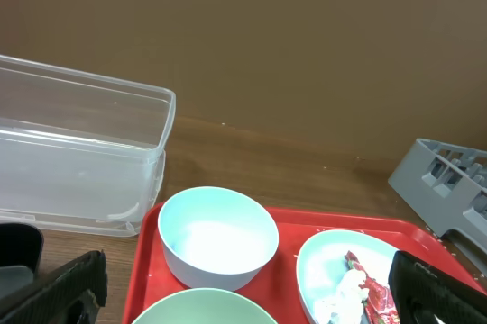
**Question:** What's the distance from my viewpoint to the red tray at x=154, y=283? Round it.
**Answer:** Its depth is about 27cm.

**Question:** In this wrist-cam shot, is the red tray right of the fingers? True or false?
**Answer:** false

